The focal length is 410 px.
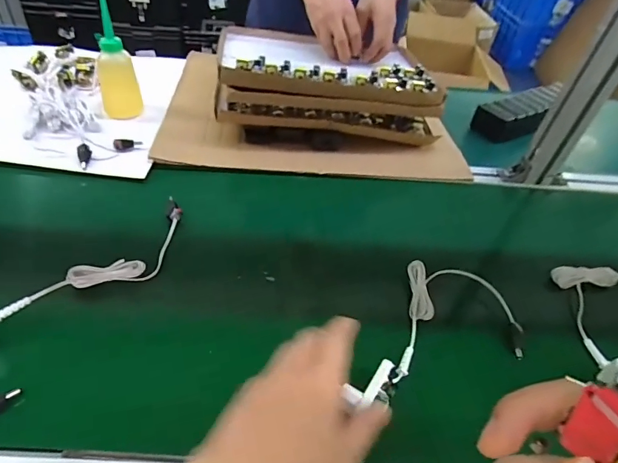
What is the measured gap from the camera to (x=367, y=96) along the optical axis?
642 mm

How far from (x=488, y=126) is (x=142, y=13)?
225.3 cm

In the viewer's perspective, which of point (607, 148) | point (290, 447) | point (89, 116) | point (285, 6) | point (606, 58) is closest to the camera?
point (290, 447)

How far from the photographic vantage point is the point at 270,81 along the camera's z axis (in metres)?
0.60

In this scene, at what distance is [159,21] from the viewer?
91.61 inches

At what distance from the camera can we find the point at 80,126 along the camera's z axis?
0.61m

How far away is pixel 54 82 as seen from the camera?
69.1cm

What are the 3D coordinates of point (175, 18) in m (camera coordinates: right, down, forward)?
(-0.779, -1.237, 2.324)

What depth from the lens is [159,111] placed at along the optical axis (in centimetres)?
68.9

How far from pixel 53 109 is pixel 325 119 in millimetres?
430

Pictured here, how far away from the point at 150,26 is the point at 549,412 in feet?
8.88

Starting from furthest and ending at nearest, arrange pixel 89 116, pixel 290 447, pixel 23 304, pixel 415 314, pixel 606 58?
pixel 89 116
pixel 606 58
pixel 415 314
pixel 23 304
pixel 290 447

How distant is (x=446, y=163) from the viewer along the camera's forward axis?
69.4 centimetres

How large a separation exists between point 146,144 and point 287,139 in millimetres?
222

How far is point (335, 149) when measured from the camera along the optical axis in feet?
2.22

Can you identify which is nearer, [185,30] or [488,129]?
[488,129]

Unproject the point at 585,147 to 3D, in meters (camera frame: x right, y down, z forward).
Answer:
(0.780, -0.239, 1.228)

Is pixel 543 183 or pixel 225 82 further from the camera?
pixel 543 183

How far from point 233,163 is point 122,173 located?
16.3 cm

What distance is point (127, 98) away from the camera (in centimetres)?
66.0

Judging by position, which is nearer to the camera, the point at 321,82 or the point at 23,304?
the point at 23,304

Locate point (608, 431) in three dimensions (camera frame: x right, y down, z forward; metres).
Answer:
(0.102, 0.069, 0.149)

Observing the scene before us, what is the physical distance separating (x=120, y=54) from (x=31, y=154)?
0.21 meters
